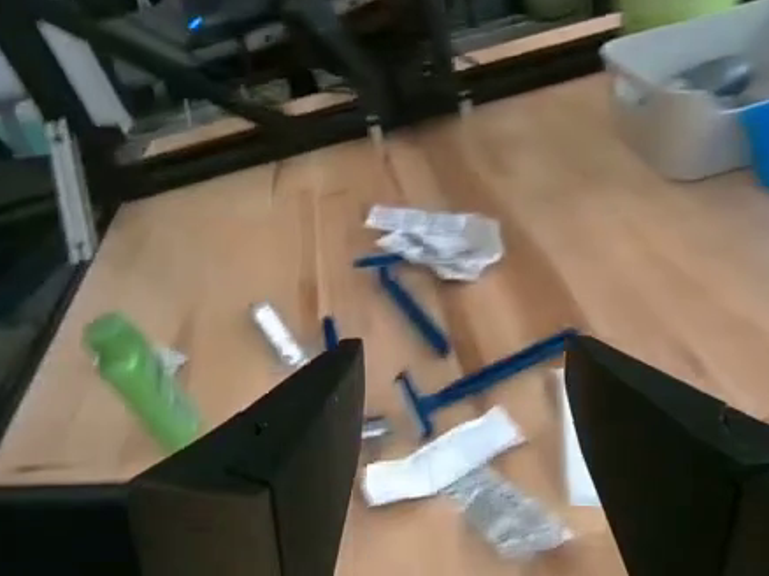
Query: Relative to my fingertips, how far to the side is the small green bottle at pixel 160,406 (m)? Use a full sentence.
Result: Lining my fingers up with the small green bottle at pixel 160,406 takes a sideways move of 0.156 metres left.
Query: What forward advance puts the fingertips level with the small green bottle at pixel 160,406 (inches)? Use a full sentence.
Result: Depth-wise, along the approach, the small green bottle at pixel 160,406 lies in front of the fingers by 6.8 inches.
